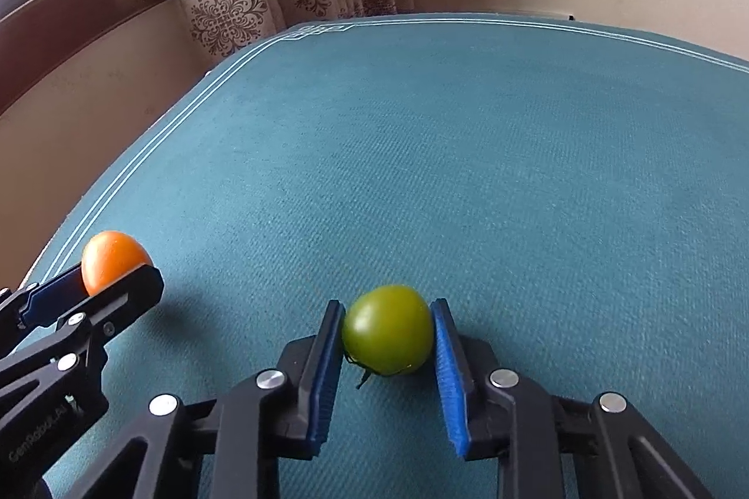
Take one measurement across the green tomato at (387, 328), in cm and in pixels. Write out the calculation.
Physical size ≈ 2.7 cm
Opposite edges: (382, 286), (393, 374)
Size in the image = √((393 - 382)² + (374 - 286)²) = 89 px
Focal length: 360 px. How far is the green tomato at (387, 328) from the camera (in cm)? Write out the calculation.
Depth = focal length × physical size / size in the image = 360 × 2.7 / 89 = 10.9 cm
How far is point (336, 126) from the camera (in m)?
0.229
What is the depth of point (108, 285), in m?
0.107
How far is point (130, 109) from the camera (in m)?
0.443
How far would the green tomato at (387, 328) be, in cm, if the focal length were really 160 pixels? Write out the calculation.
Depth = focal length × physical size / size in the image = 160 × 2.7 / 89 = 4.9 cm
